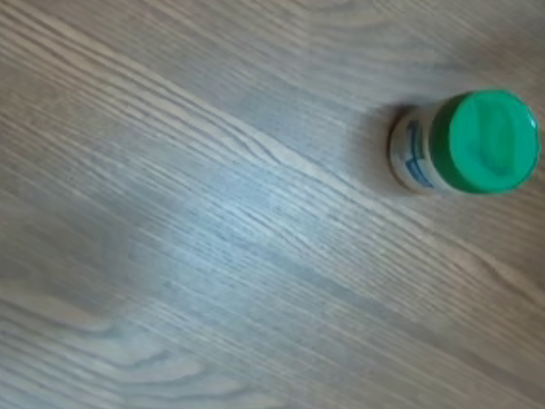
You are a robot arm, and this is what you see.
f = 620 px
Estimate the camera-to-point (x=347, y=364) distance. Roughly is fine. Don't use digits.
Forty-five centimetres
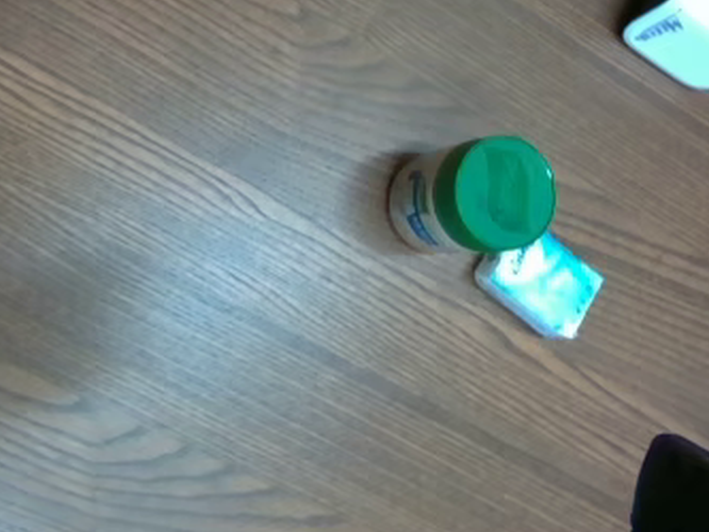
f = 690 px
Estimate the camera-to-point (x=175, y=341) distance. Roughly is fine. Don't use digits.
Forty-one centimetres
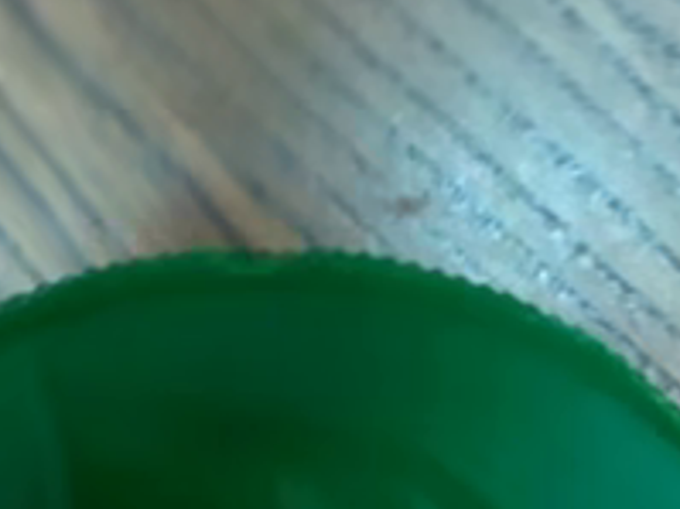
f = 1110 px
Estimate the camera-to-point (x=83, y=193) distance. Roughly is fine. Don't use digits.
Fifteen centimetres
